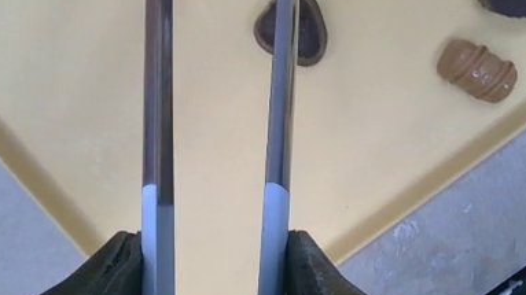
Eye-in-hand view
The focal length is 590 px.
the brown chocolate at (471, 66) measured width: 0.8 in
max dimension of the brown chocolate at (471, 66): 1.3 in
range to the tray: 10.6 in
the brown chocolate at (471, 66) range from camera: 10.0 in
